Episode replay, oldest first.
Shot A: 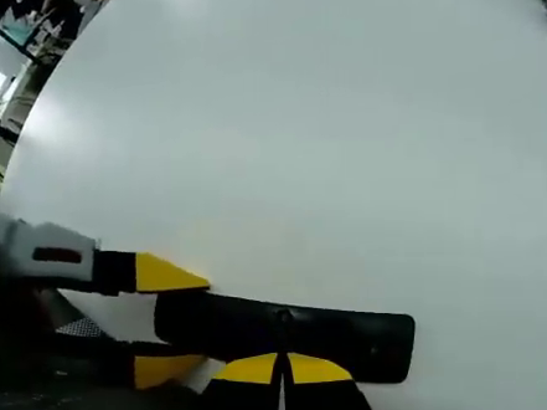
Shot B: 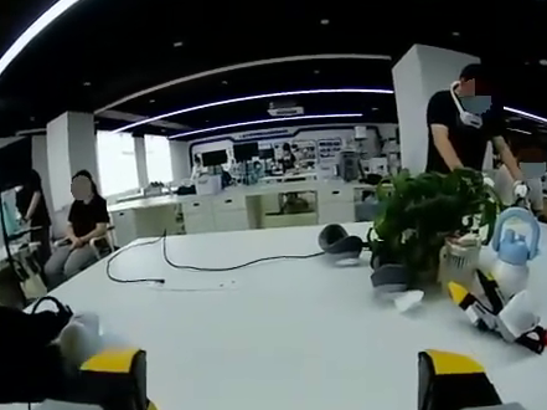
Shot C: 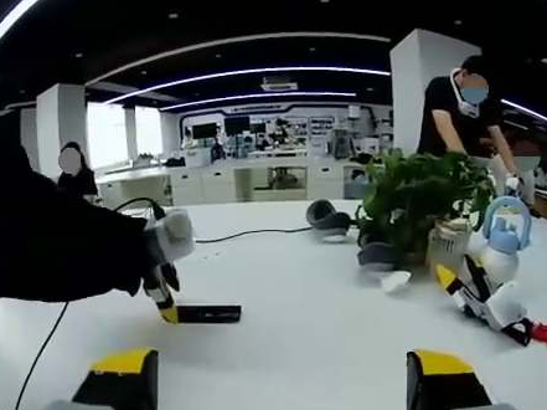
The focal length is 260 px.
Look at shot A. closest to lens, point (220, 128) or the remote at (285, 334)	the remote at (285, 334)
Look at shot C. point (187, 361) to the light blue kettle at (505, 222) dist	65cm
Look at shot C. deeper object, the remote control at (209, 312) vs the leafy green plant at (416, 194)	the leafy green plant
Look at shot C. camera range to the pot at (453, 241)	45cm
